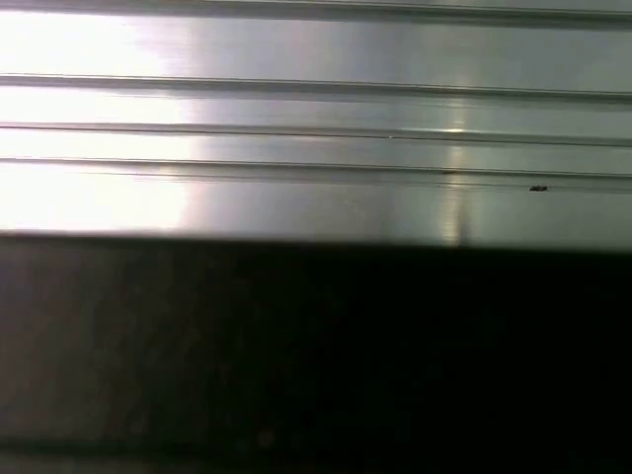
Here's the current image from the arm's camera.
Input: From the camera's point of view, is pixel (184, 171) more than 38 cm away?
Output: no
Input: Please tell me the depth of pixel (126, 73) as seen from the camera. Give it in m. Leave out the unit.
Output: 0.189
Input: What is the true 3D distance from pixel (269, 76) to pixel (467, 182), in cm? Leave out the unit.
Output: 11.0
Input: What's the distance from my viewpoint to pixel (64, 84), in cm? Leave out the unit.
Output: 18.9
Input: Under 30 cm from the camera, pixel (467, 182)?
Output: yes
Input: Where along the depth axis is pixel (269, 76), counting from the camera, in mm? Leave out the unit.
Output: 189
